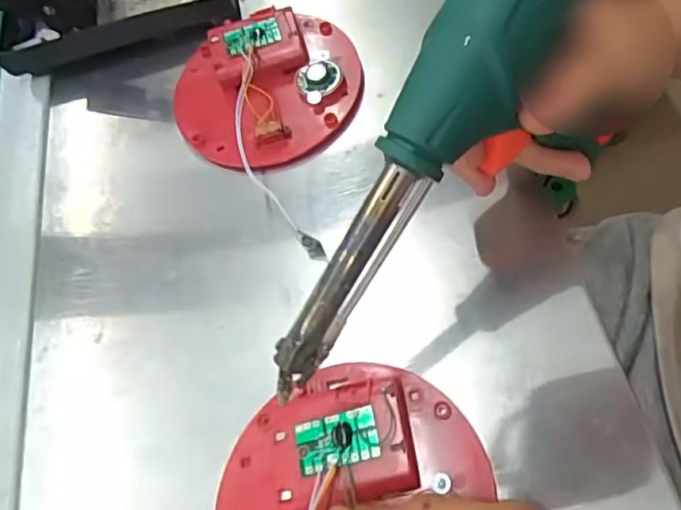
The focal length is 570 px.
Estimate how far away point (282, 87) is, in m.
0.35
